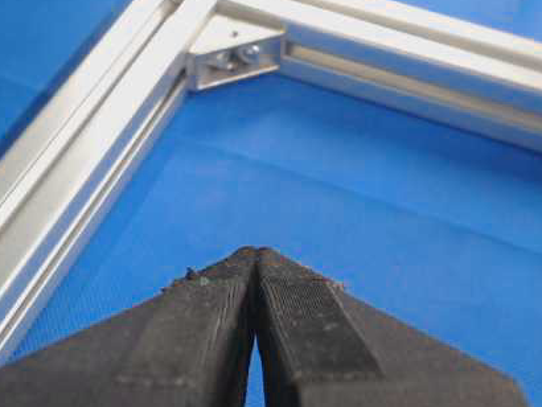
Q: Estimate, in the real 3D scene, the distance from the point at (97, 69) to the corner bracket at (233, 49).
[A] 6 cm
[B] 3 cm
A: A
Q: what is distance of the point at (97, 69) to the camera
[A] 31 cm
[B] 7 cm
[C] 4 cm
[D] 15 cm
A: A
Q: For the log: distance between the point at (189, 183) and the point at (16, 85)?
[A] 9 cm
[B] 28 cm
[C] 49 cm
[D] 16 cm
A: A
